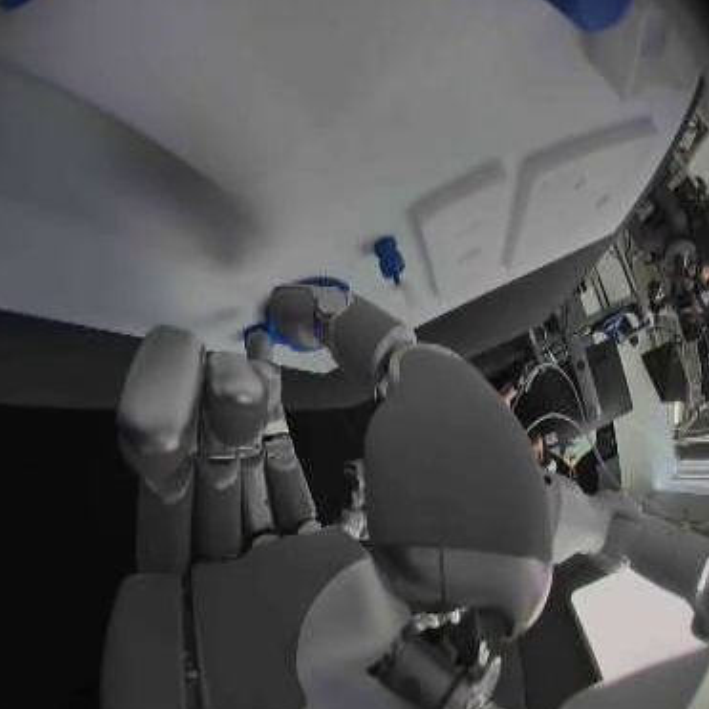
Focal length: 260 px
(1) depth check: point (455,285) vs point (300,211), which is farther
Solution: point (455,285)
(2) depth check: point (480,289) vs point (302,226), which is farther
Solution: point (480,289)
(3) depth check: point (138,331) vs point (369,153), which is farther
Solution: point (138,331)
(4) Depth to point (230,283), please. Report lengths in millimetres.
Solution: 125 millimetres
